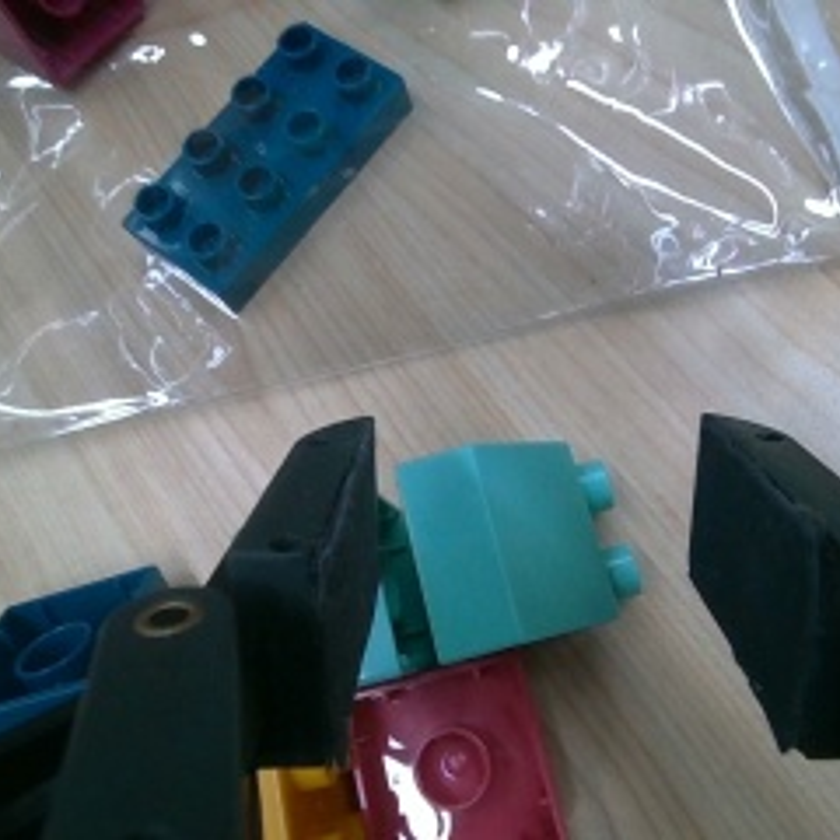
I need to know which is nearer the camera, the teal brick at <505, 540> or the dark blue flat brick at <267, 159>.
The teal brick.

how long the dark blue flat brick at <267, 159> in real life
6.2 cm.

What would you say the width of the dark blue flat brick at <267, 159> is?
3.2 cm.

